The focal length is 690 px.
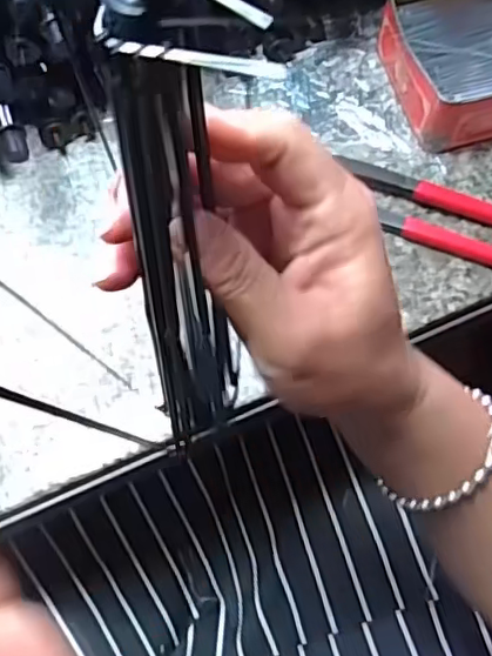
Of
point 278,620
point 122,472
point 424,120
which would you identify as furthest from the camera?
point 278,620

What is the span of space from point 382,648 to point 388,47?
0.396m

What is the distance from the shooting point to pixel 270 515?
513 mm

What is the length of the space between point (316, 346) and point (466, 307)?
22.6cm

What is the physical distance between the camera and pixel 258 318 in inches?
8.33

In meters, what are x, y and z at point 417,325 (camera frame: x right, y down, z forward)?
(0.099, -0.002, 0.407)

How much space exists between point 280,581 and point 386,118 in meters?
0.330

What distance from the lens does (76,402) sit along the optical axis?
38.7cm

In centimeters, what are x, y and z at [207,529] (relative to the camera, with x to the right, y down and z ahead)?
(-3.1, 15.8, 54.7)

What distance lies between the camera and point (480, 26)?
1.481 ft

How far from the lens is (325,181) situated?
209 mm

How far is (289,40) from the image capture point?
1.510 feet

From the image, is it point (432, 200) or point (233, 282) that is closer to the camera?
point (233, 282)

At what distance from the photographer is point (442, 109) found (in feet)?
1.346

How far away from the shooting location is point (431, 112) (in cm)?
41.4

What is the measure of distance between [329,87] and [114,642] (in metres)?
0.412

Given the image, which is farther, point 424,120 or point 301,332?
point 424,120

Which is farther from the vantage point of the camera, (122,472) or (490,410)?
(122,472)

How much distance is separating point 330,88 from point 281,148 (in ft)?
0.948

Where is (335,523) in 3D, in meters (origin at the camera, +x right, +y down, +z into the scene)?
(0.063, 0.139, 0.500)

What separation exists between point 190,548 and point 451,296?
29.3cm

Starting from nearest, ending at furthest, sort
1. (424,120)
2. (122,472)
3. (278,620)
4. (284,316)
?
1. (284,316)
2. (122,472)
3. (424,120)
4. (278,620)

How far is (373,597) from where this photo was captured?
1.578 feet
